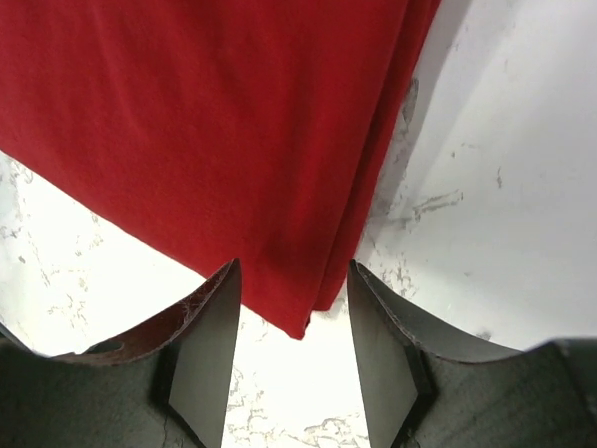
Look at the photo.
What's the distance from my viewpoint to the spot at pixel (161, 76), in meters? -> 0.166 m.
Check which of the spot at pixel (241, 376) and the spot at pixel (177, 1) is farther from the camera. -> The spot at pixel (241, 376).
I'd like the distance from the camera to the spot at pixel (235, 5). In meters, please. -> 0.141 m.
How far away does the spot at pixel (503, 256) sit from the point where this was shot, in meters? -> 0.137 m.
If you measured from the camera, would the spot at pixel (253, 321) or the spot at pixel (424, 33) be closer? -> The spot at pixel (424, 33).
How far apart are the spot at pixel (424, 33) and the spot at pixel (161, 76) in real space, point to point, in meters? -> 0.108 m.
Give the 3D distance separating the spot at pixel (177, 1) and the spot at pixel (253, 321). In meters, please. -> 0.158 m.
